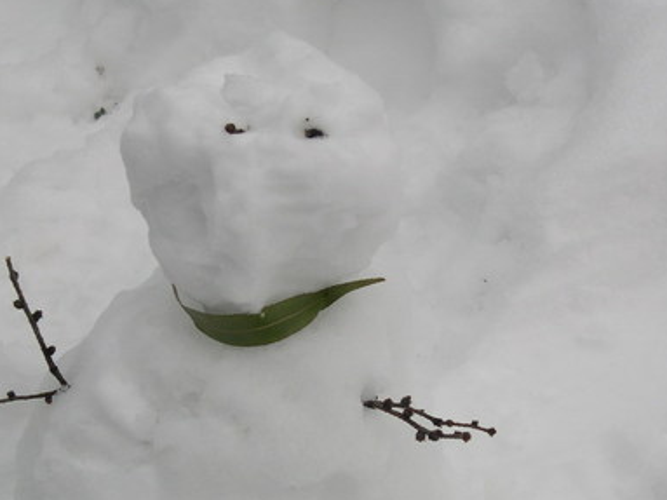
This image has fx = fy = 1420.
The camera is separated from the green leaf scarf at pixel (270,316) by 71 cm.
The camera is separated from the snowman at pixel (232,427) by 74 cm.
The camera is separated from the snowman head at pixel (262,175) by 68 cm.
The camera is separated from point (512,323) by 103 cm.
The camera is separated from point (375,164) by 69 cm.
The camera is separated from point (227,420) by 74 cm.
